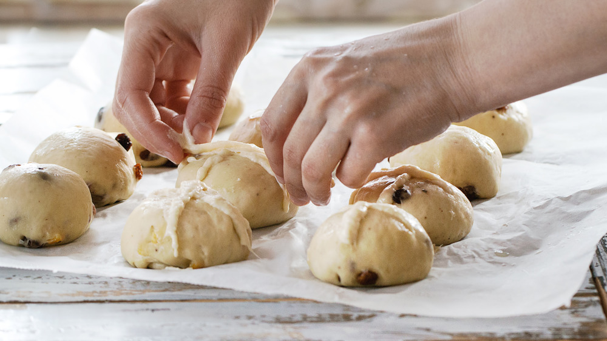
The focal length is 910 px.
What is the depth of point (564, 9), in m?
0.439
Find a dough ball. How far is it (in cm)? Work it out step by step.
Pixel: (186, 229)
Opposite edges: (122, 233), (249, 227)
Size in the image = √((249 - 122)² + (233 - 227)²) = 127 px
Real size ≈ 7.3 cm
Depth = focal length × real size / size in the image = 910 × 7.3 / 127 = 52.3 cm
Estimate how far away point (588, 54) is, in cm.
44.3
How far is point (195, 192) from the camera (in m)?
0.548
